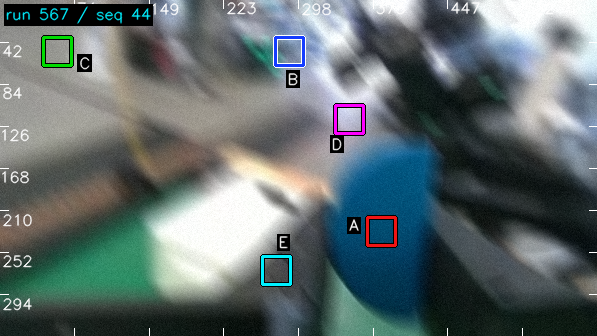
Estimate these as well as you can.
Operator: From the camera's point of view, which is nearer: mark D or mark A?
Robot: Mark A.
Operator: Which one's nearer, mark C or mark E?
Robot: Mark E.
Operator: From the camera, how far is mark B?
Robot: 4.98 meters.
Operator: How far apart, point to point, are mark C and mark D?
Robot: 2.99 meters.
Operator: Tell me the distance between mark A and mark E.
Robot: 0.03 meters.
